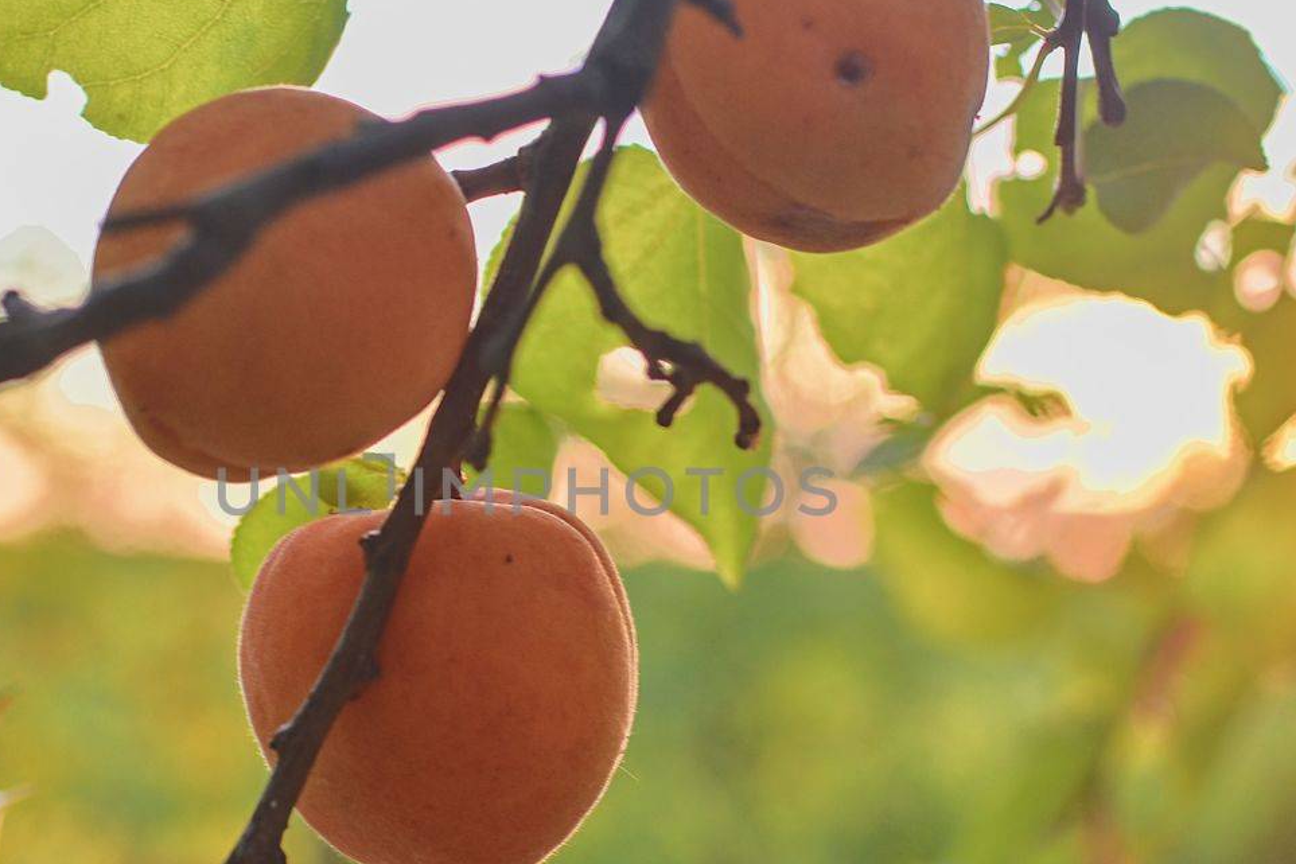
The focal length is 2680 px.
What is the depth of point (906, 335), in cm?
39.8
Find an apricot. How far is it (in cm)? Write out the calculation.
Location: (454, 685)
Opposite edges: (269, 560), (600, 789)
Apparent size = sqrt((600 - 269)**2 + (789 - 560)**2) = 402 px
Physical size ~ 4.3 cm
Depth = focal length * physical size / apparent size = 2680 * 4.3 / 402 = 28.7 cm
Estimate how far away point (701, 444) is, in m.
0.378
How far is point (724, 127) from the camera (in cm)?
28.3
